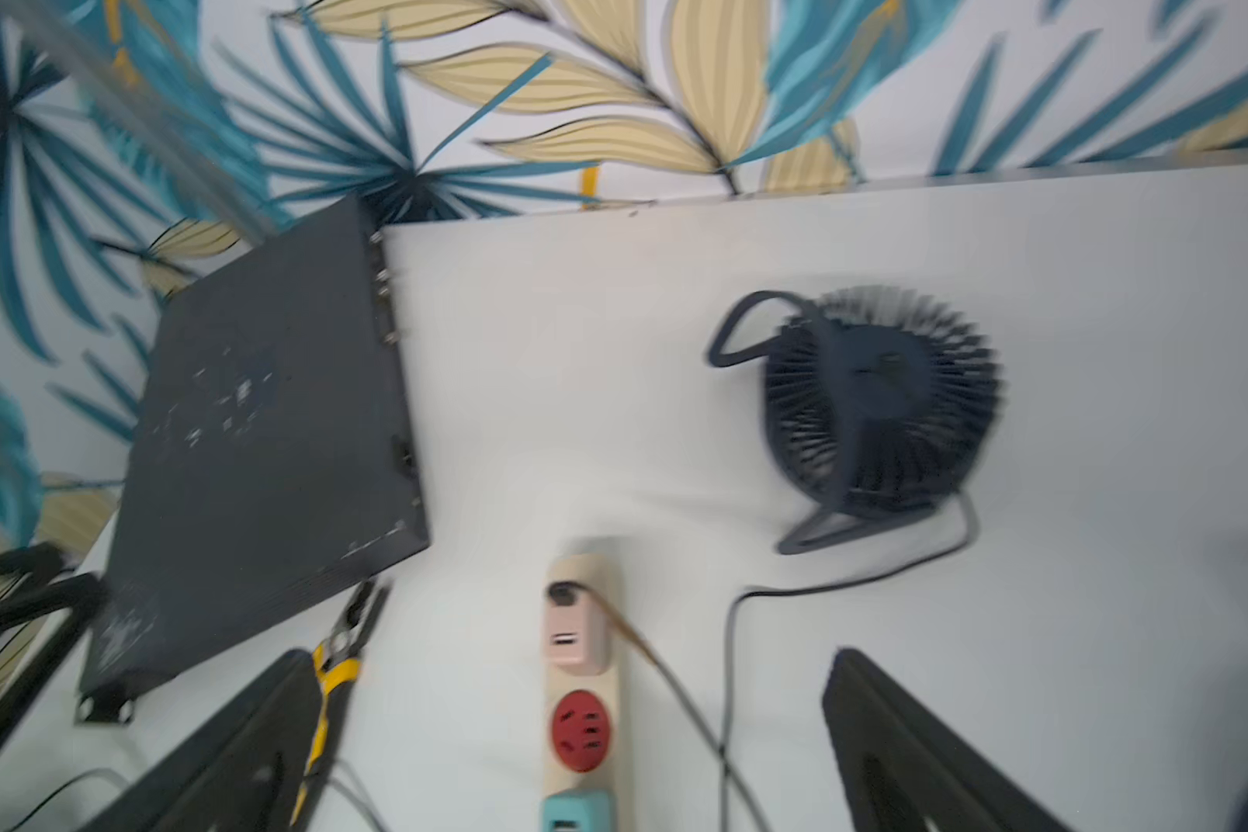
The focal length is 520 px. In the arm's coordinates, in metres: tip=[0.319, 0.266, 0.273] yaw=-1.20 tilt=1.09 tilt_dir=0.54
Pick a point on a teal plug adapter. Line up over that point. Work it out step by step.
Teal plug adapter: pixel (579, 809)
Spot straight below the gripper: (709, 735)
Offset right in the picture ≈ -0.061 m
Offset up in the picture ≈ -0.031 m
Picture right, in the arm's axes = (cos(yaw), sin(yaw)) = (cos(-1.20), sin(-1.20)) = (0.362, -0.932)
Picture up, in the arm's axes = (-sin(yaw), cos(yaw)) = (0.932, 0.362)
Move = offset right × picture right + offset up × picture up = -0.061 × (0.362, -0.932) + (-0.031) × (0.932, 0.362) = (-0.051, 0.046) m
Target = tip + move = (0.319, 0.266) + (-0.051, 0.046) = (0.268, 0.312) m
Length of the move = √((-0.051)² + 0.046²) = 0.069 m
Lined up already (within 0.02 m)? 0.069 ≥ 0.02, so no
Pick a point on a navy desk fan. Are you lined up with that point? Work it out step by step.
Navy desk fan: pixel (879, 370)
Spot straight below the gripper: (709, 735)
Offset right in the picture ≈ 0.128 m
Offset up in the picture ≈ 0.170 m
Picture right, in the arm's axes = (cos(yaw), sin(yaw)) = (cos(-1.20), sin(-1.20)) = (0.362, -0.932)
Picture up, in the arm's axes = (-sin(yaw), cos(yaw)) = (0.932, 0.362)
Move = offset right × picture right + offset up × picture up = 0.128 × (0.362, -0.932) + 0.170 × (0.932, 0.362) = (0.205, -0.058) m
Target = tip + move = (0.319, 0.266) + (0.205, -0.058) = (0.524, 0.208) m
Length of the move = √(0.205² + (-0.058)²) = 0.213 m
Lined up (within 0.02 m)? 0.213 ≥ 0.02, so no
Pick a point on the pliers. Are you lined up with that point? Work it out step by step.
Pliers: pixel (336, 654)
Spot straight below the gripper: (709, 735)
Offset right in the picture ≈ -0.263 m
Offset up in the picture ≈ 0.046 m
Picture right, in the arm's axes = (cos(yaw), sin(yaw)) = (cos(-1.20), sin(-1.20)) = (0.362, -0.932)
Picture up, in the arm's axes = (-sin(yaw), cos(yaw)) = (0.932, 0.362)
Move = offset right × picture right + offset up × picture up = -0.263 × (0.362, -0.932) + 0.046 × (0.932, 0.362) = (-0.052, 0.262) m
Target = tip + move = (0.319, 0.266) + (-0.052, 0.262) = (0.267, 0.528) m
Length of the move = √((-0.052)² + 0.262²) = 0.267 m
Lined up (within 0.02 m)? 0.267 ≥ 0.02, so no
